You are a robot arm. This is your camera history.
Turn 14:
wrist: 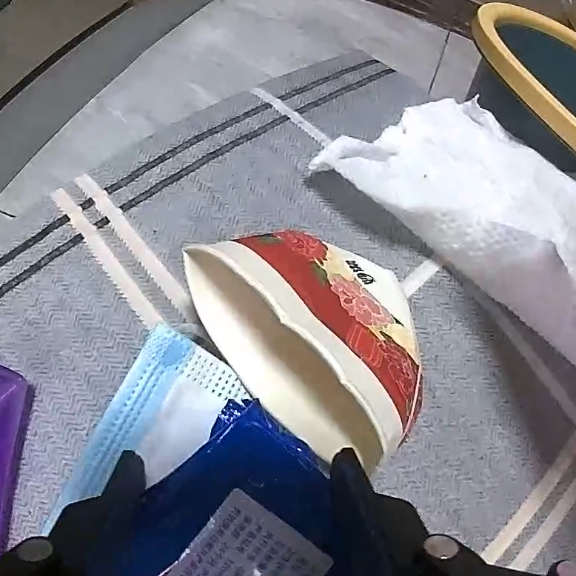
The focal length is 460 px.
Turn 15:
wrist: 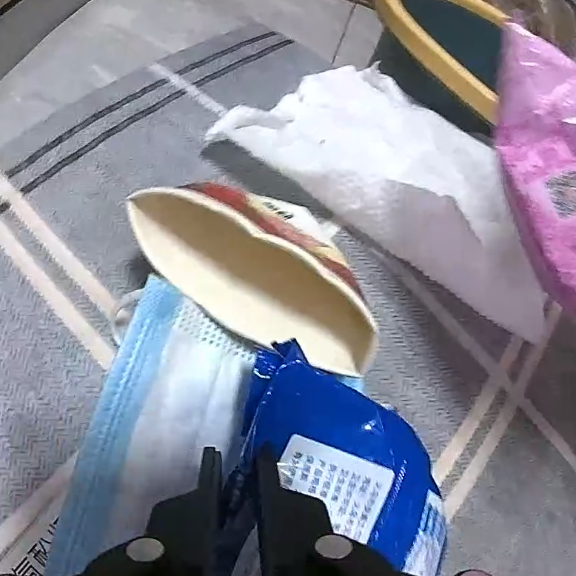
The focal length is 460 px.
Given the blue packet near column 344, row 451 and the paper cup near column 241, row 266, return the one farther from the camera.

The paper cup.

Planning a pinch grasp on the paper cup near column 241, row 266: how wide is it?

~4.5 centimeters.

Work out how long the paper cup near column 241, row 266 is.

~10.5 centimeters.

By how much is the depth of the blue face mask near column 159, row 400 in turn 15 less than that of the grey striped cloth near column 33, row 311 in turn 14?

4.6 centimeters.

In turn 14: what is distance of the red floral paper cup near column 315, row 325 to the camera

~13.7 centimeters.

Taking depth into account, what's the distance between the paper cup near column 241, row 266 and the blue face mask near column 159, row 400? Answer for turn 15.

~5.4 centimeters.

